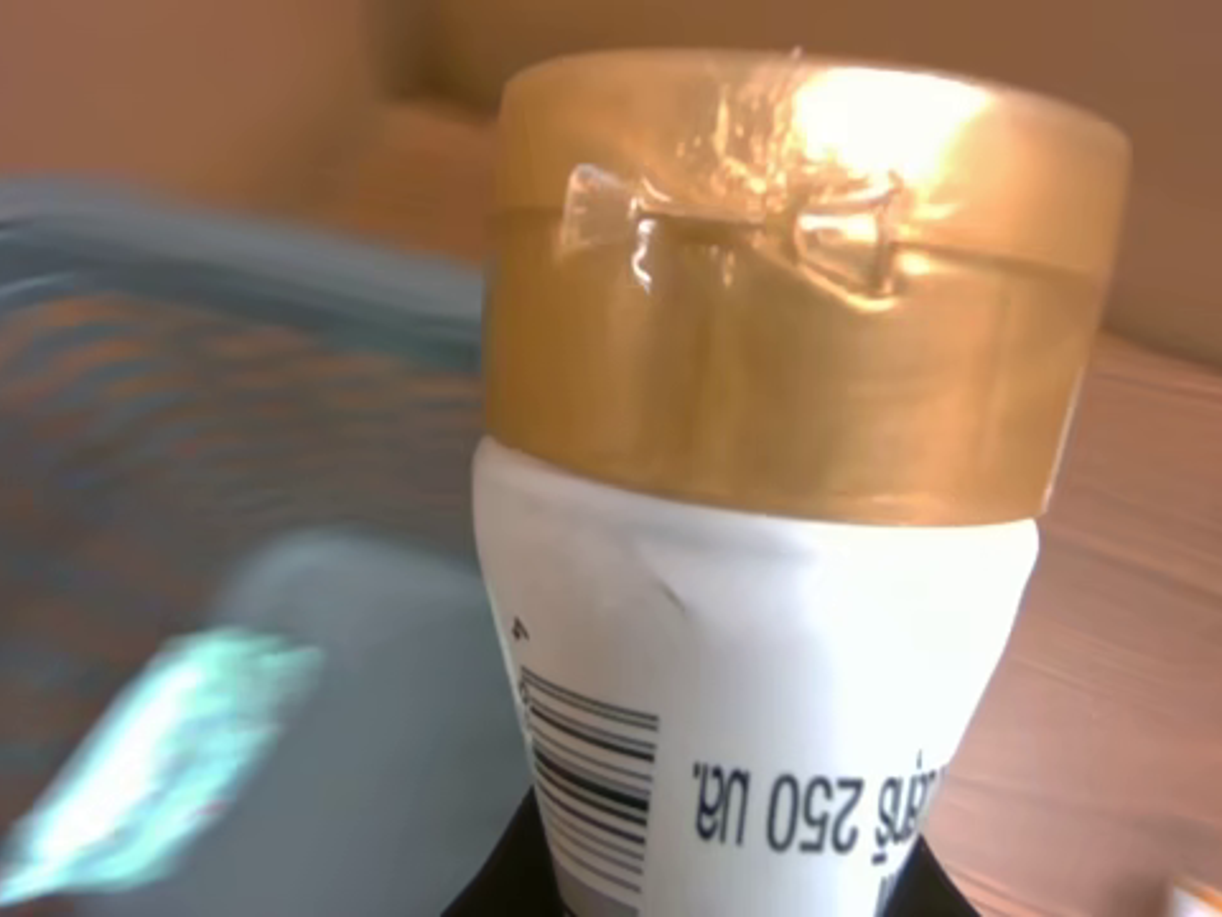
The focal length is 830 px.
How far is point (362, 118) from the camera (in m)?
0.637
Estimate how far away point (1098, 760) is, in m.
0.482
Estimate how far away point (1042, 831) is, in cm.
46.6
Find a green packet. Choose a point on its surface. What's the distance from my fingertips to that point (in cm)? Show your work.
Where the fingertips would meet: pixel (681, 754), depth ≈ 9.5 cm
Green packet: pixel (179, 742), depth ≈ 40.6 cm
Ahead = object depth - fingertip depth = 40.6 - 9.5 = 31.1 cm
Right of the fingertips ≈ -25.2 cm
Down from the fingertips ≈ 10.6 cm
Total distance = sqrt(ahead^2 + right^2 + down^2) = sqrt(31.1^2 + (-25.2)^2 + 10.6^2) = 41.4 cm
